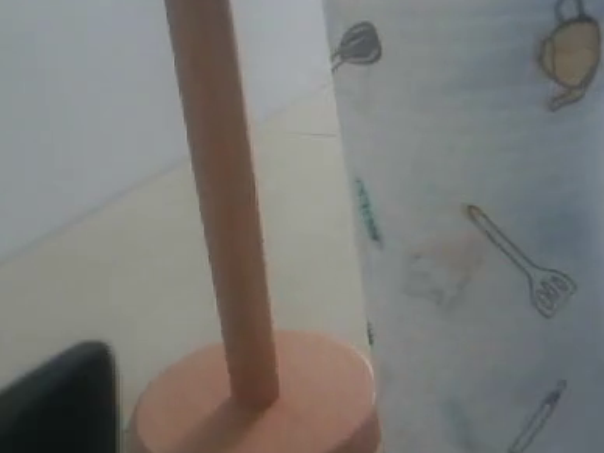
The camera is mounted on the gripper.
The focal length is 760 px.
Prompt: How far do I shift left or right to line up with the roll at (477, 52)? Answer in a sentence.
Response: Measured left/right from the fingertips, the roll at (477, 52) sits 0.020 meters to the right.

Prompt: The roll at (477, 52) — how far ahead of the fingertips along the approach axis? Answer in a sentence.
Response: In the gripper's forward direction, the gap from the tips to the roll at (477, 52) measures 0.075 meters.

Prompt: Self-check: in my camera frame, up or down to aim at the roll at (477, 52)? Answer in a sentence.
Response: To line up on the roll at (477, 52), the camera view shows the gripper should go up.

